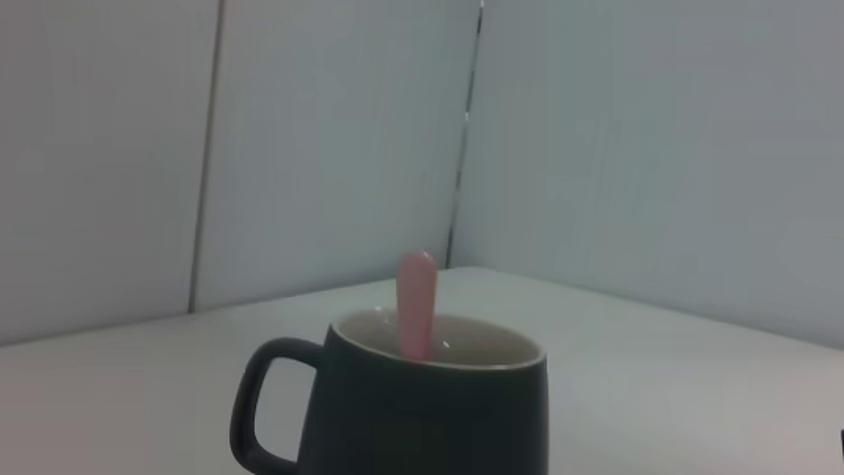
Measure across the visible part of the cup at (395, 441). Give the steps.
True size ≈ 12.1 cm
Edges: (231, 441), (546, 441)
Size in the image = 546 − 231 = 315 px
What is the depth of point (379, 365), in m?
0.321
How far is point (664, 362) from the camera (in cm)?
68.2
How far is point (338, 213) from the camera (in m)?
0.793
